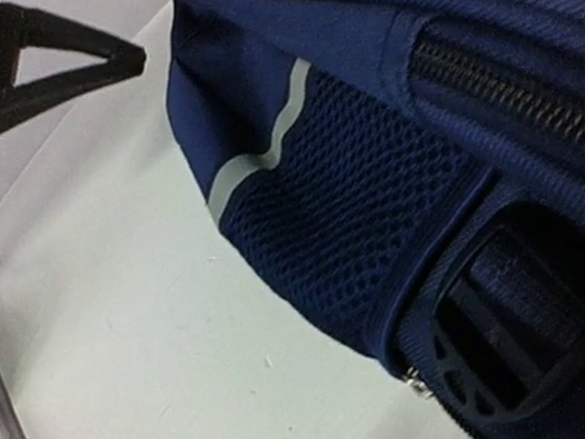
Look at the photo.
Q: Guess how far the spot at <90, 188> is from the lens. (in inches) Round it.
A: 13in
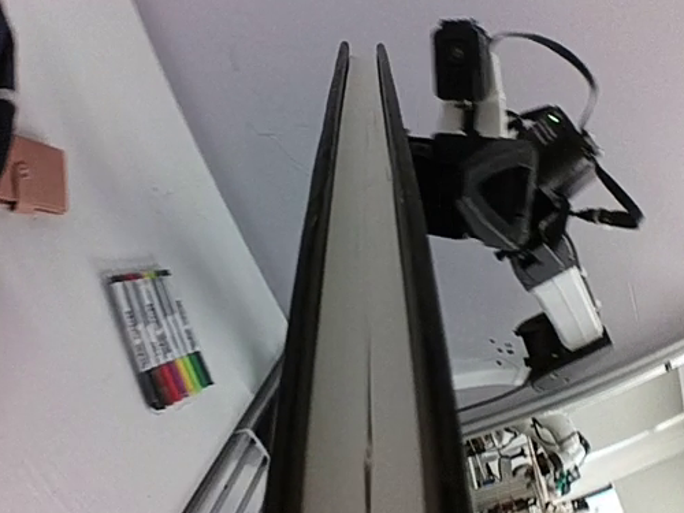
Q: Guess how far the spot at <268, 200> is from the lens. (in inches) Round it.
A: 29in
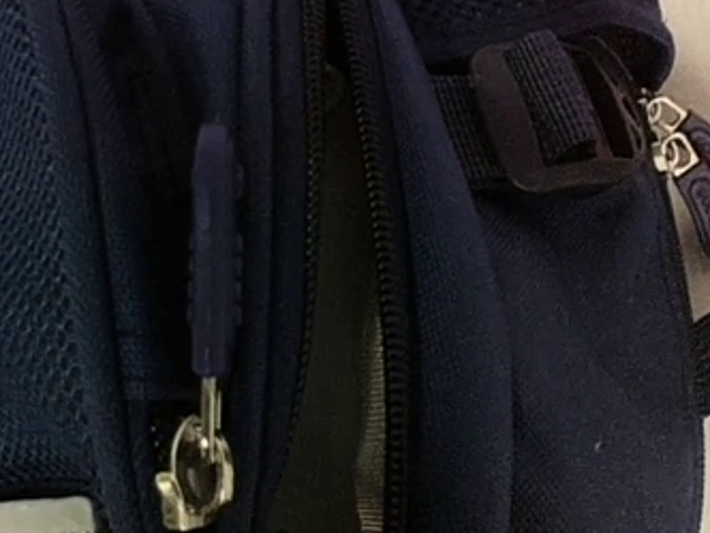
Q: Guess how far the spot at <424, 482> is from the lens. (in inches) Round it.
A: 4in
